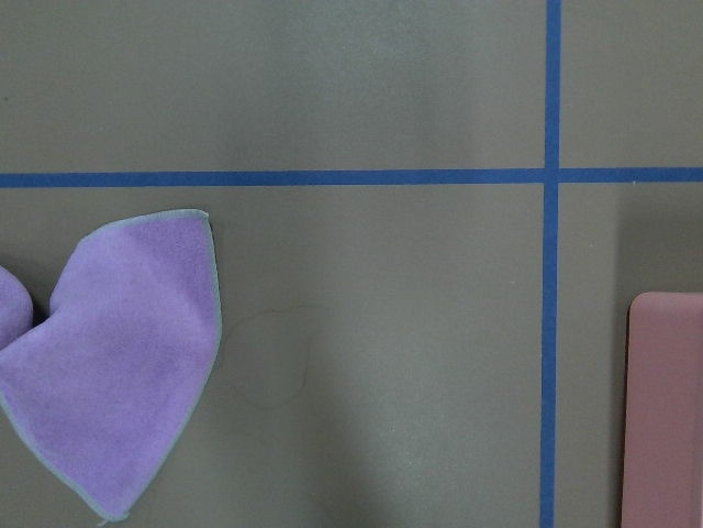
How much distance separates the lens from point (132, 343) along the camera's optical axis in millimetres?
342

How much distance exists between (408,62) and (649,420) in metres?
0.28

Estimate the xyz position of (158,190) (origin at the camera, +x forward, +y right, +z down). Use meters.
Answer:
(0.357, -0.136, -0.050)

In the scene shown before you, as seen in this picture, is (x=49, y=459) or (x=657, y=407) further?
(x=49, y=459)

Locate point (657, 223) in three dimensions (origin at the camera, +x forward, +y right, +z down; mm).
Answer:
(350, 210, -27)

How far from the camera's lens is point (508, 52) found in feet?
1.14

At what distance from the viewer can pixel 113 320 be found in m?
0.34

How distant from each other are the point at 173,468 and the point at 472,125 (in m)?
0.32

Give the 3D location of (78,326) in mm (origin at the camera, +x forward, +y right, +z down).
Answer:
(331, -179, 42)

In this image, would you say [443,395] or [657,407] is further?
[443,395]

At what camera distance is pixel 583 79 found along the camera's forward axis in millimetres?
346

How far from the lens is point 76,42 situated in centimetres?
35.2

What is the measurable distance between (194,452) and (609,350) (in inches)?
11.89

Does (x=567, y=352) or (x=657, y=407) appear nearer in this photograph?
(x=657, y=407)

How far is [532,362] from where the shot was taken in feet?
1.17

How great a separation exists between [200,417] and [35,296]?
0.15 m

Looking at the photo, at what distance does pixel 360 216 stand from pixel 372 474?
0.603 feet

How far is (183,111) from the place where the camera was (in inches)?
13.91

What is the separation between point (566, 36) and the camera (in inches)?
13.60

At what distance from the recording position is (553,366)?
0.36 metres

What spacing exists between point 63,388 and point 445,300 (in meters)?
0.26
